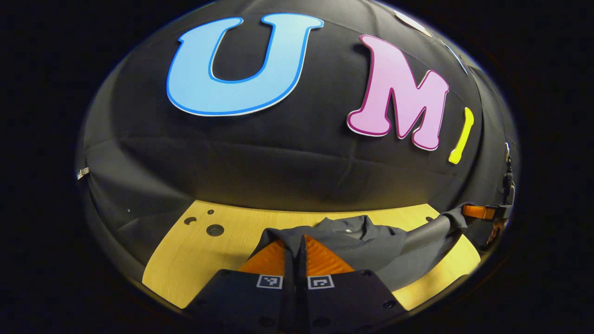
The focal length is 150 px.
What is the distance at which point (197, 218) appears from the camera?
14.27 inches

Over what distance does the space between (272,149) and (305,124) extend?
0.092 meters

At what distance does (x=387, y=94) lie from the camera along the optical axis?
242 mm

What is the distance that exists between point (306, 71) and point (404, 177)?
0.439 meters

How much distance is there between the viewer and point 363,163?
350 mm

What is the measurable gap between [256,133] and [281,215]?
0.300 metres

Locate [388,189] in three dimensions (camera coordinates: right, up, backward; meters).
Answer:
(0.305, -0.070, -0.421)

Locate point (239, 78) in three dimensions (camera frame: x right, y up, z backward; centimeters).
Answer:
(-10.5, 19.4, -21.0)

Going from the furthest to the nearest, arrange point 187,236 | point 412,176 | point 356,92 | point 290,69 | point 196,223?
point 412,176
point 196,223
point 187,236
point 356,92
point 290,69

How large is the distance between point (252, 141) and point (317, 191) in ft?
0.752

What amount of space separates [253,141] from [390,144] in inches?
12.93

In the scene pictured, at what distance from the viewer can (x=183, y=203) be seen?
408 mm

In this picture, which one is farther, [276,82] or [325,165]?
[325,165]

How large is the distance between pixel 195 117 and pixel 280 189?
0.972ft

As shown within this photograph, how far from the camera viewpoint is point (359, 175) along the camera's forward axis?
0.375 meters

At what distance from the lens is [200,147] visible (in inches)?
11.50

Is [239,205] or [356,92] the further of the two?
[239,205]

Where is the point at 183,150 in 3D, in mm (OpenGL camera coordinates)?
(-284, 56, -290)

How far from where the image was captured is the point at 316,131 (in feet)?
0.965

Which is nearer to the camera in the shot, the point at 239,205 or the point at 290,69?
the point at 290,69

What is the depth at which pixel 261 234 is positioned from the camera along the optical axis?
1.200ft

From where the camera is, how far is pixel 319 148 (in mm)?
318

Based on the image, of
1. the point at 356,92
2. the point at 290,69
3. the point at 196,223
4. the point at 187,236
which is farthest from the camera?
the point at 196,223
